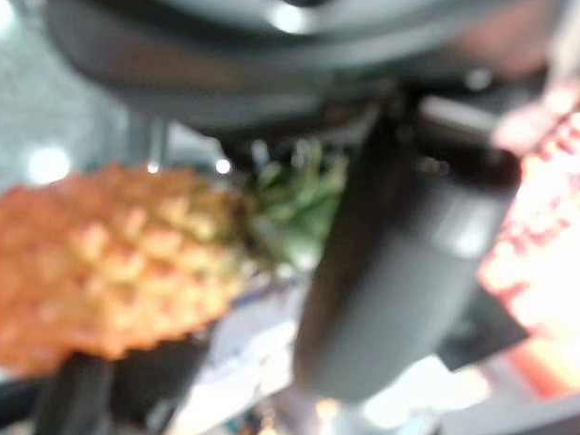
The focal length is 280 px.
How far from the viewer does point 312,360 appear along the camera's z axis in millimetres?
85

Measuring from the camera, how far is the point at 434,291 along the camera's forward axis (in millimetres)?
58

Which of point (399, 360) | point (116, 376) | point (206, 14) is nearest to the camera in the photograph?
point (206, 14)

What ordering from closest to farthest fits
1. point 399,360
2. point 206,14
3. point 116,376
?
point 206,14, point 399,360, point 116,376

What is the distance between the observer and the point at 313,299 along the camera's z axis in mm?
82

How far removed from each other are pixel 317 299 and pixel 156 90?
6.3 centimetres

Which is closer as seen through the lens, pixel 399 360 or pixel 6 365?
pixel 399 360

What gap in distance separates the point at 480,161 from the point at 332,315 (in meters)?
0.050

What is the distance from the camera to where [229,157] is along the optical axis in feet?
0.441

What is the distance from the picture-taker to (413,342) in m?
0.067

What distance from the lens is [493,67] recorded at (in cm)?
5.2

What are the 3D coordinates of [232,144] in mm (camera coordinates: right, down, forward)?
(-17, -22, 86)

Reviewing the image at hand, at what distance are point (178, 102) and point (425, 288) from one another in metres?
0.066

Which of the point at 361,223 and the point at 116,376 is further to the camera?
the point at 116,376

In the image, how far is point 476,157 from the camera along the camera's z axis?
2.10 inches

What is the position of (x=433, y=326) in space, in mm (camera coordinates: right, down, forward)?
(33, 25, 64)

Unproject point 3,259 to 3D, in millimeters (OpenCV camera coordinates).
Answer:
(-128, 19, 130)

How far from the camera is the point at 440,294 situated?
0.193 feet

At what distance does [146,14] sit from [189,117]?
0.022m

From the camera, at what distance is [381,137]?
62mm

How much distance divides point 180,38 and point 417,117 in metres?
0.044

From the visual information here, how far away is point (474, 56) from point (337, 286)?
5.6 cm

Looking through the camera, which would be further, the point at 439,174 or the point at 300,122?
the point at 300,122
